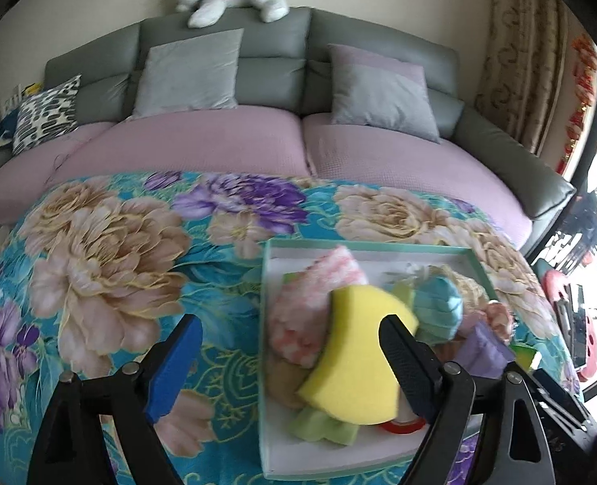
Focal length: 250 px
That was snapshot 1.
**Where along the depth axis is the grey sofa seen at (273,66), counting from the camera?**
0.787 m

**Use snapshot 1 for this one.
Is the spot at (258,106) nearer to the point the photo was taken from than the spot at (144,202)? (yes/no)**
no

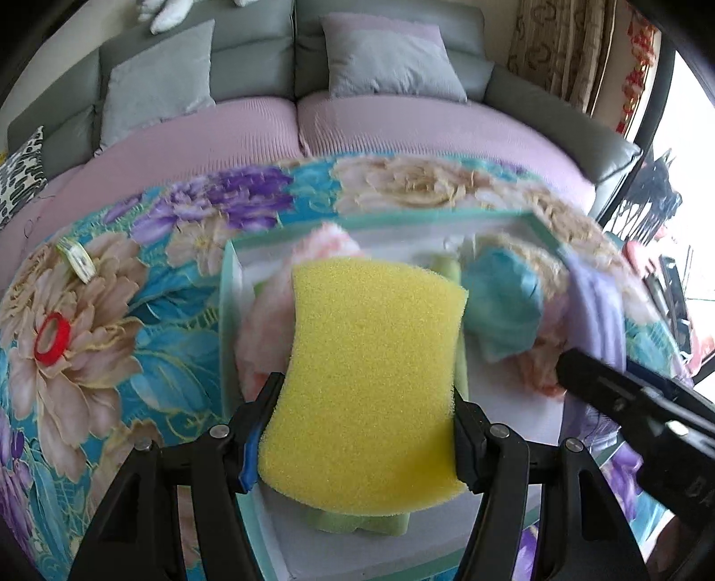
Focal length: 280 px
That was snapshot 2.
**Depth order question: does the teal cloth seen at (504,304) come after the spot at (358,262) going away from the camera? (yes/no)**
yes

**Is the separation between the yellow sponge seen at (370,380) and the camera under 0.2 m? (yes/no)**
yes

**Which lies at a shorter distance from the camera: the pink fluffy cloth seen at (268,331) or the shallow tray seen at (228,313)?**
the pink fluffy cloth

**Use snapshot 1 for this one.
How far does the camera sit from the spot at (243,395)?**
0.177 m

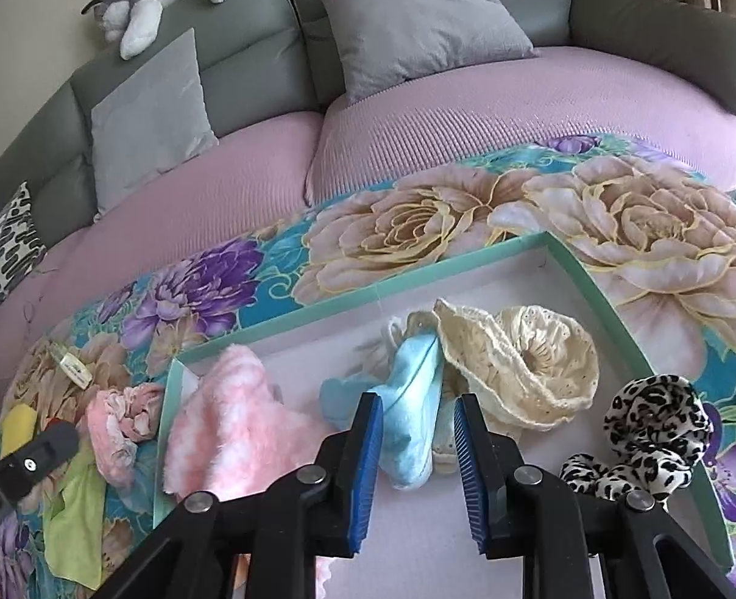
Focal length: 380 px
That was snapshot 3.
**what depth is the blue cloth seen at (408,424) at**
0.138 m

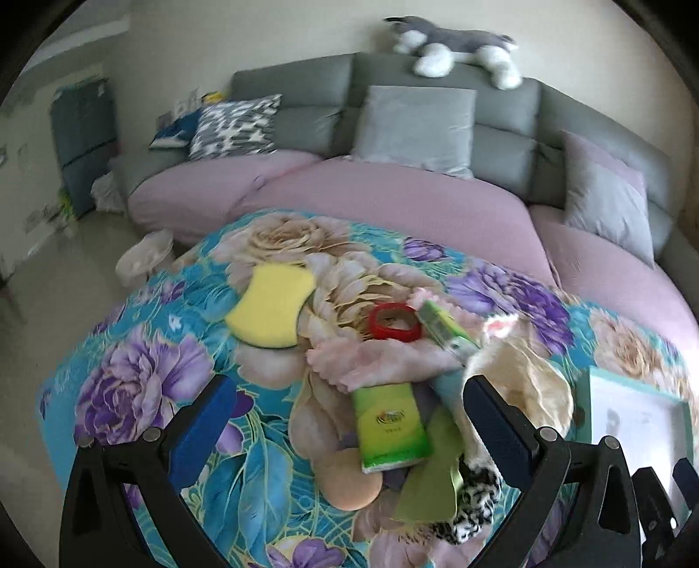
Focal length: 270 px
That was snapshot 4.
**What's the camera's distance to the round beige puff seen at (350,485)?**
0.160 m

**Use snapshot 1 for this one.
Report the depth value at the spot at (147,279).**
0.239 m

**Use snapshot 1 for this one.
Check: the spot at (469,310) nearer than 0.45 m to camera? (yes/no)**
yes

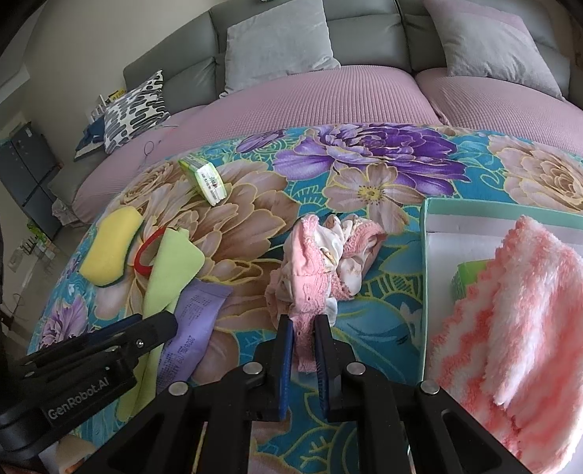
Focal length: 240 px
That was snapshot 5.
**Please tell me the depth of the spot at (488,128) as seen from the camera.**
0.258 m

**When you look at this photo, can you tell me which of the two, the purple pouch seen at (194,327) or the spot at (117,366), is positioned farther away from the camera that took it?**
the purple pouch seen at (194,327)

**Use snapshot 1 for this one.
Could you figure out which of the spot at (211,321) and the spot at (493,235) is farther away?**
the spot at (493,235)

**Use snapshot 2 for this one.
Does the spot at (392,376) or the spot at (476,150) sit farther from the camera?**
the spot at (476,150)

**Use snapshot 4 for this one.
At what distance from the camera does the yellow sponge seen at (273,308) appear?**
0.264 m

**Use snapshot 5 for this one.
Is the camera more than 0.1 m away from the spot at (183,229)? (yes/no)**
yes

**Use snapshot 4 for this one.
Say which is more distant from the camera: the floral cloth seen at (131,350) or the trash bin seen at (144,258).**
the trash bin

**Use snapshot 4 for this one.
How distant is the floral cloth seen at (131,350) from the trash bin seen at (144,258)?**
0.727 m

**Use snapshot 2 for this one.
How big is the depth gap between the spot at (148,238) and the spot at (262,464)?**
0.151 m

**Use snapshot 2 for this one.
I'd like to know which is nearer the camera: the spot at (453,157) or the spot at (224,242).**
the spot at (224,242)

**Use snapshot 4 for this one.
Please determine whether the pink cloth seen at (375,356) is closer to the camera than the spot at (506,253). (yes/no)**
yes

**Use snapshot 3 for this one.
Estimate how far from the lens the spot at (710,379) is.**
0.141 m

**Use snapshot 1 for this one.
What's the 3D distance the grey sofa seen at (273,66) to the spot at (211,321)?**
0.951 m

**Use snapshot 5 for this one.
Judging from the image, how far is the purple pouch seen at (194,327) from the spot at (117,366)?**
0.073 m

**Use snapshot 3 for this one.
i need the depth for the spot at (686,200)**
0.227 m

